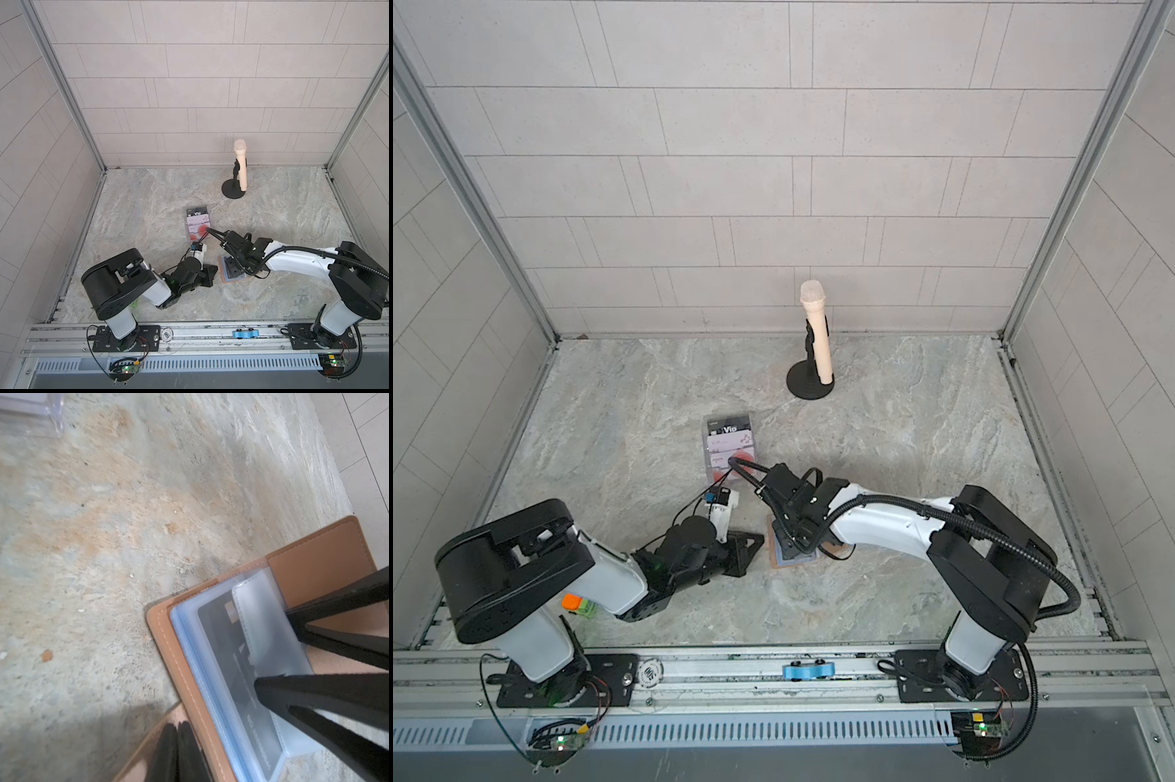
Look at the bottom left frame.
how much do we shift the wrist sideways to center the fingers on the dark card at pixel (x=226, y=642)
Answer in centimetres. right by 2.5 centimetres
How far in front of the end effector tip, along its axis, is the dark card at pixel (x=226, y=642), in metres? 0.037 metres
